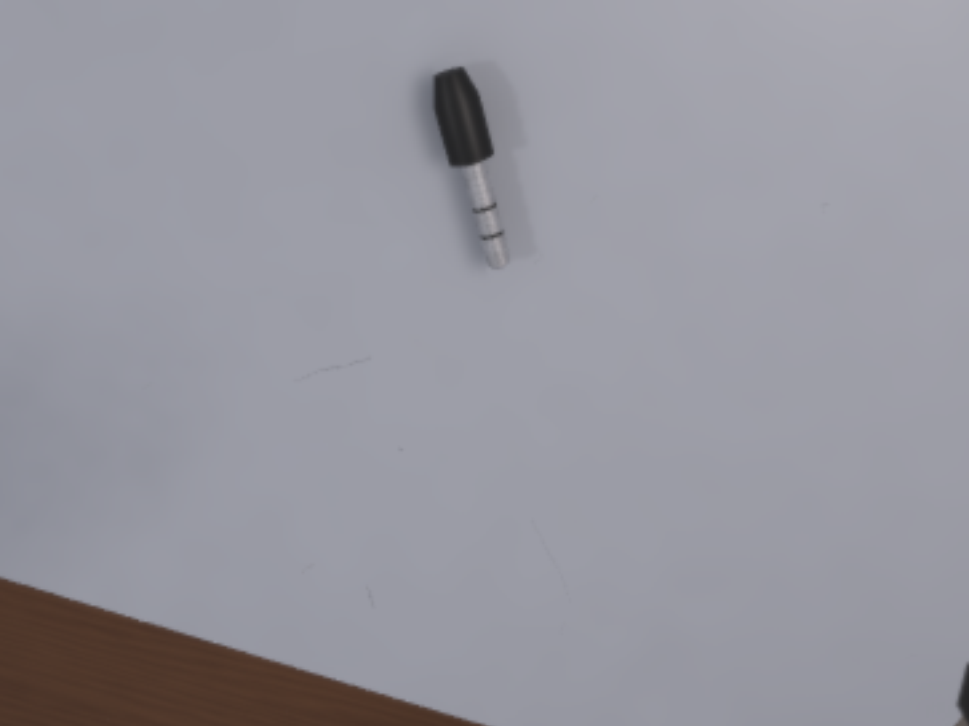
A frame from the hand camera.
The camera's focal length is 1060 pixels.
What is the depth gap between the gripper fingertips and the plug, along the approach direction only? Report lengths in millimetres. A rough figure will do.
182 mm
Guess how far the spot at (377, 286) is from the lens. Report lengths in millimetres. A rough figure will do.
290 mm
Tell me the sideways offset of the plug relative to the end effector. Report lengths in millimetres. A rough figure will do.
Right by 3 mm
